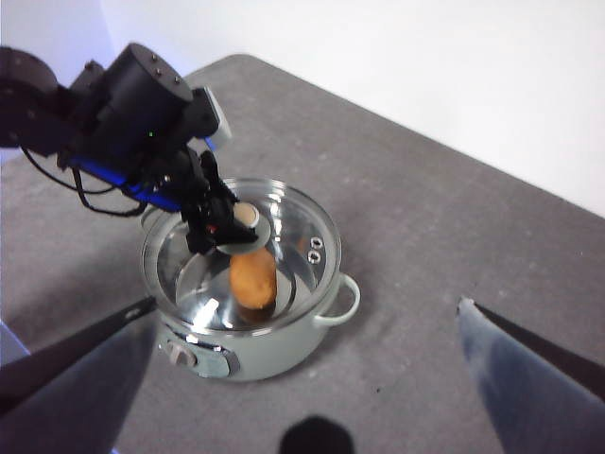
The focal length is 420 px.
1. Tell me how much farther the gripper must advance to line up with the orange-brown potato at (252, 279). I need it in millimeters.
That'd be 356mm.
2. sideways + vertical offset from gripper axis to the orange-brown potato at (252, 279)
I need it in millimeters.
It's 70mm left and 183mm down in the gripper's frame.
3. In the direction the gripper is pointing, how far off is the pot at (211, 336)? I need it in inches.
10.2in in the pointing direction.
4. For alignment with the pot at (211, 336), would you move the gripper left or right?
That's left.
